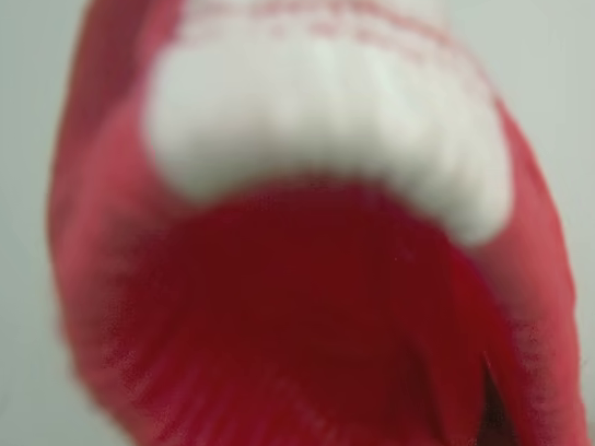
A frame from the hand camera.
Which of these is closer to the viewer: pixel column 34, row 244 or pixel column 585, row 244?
pixel column 585, row 244
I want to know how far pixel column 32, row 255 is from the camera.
~78 cm
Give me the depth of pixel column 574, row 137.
~55 cm
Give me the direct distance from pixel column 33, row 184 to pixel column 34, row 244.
~8 cm
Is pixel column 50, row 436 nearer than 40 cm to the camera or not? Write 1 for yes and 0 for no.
0
